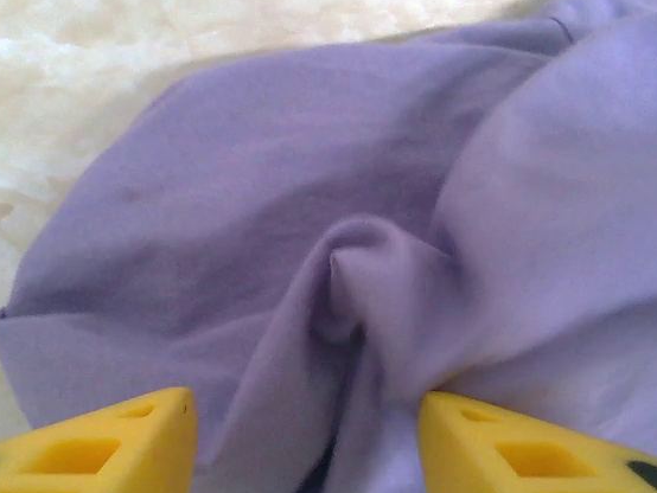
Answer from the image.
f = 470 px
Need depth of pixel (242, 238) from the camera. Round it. Approx. 14 cm.
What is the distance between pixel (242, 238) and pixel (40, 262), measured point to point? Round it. Approx. 6 cm.
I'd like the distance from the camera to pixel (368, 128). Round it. Approx. 16 cm.
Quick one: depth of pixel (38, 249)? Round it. Approx. 13 cm.
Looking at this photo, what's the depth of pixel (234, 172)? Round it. Approx. 15 cm.
